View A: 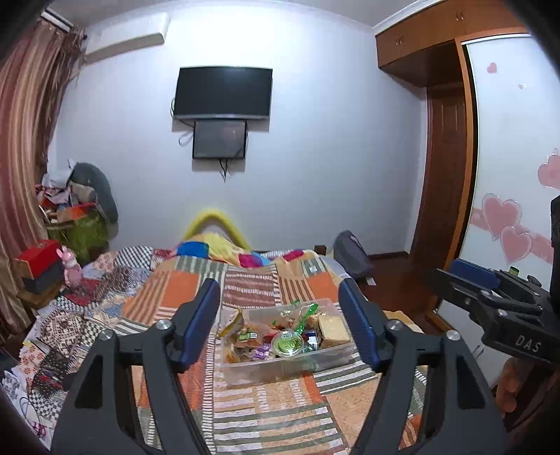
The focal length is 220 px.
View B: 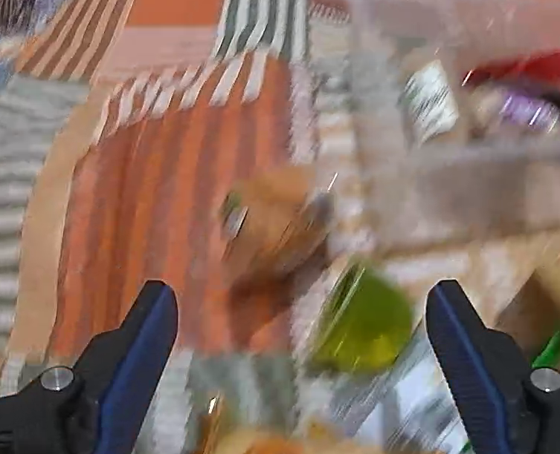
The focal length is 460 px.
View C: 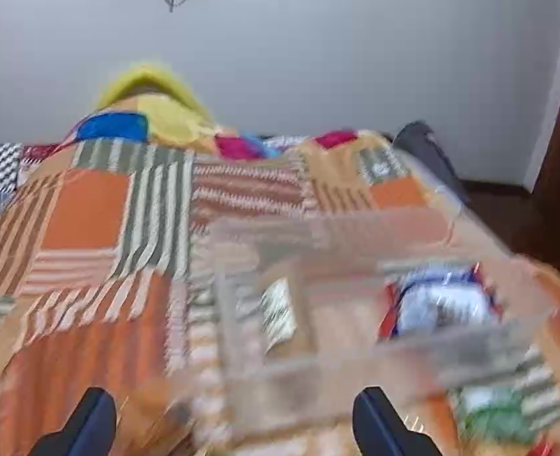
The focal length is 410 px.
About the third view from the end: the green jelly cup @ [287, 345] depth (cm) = 33.6
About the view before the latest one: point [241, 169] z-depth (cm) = 27.8
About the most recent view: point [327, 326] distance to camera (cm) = 33.3
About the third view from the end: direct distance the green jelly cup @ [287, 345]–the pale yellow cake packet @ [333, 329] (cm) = 9.3
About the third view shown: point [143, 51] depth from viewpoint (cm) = 136.5
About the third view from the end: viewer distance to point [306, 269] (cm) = 87.5
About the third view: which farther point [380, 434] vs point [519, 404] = point [519, 404]
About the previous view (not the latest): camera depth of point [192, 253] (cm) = 24.9
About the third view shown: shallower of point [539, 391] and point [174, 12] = point [539, 391]
